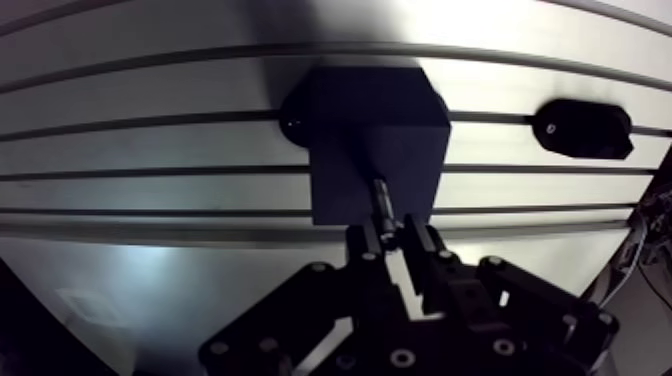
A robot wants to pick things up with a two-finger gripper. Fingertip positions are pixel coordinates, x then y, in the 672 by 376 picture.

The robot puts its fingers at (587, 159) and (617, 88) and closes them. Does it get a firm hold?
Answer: Yes

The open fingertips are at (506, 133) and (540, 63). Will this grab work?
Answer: No

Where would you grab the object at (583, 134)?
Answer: [[557, 166], [612, 84]]

